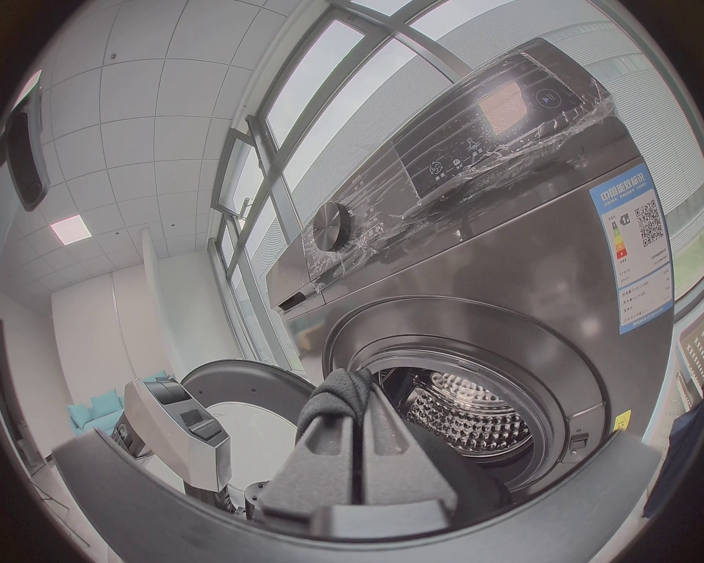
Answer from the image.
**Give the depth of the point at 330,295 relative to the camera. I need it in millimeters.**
264 mm

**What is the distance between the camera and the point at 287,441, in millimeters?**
286 mm

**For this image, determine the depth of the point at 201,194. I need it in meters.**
2.225 m

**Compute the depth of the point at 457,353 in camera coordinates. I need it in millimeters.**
170 mm

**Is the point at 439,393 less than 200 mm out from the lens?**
no

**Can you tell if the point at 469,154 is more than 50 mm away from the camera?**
yes

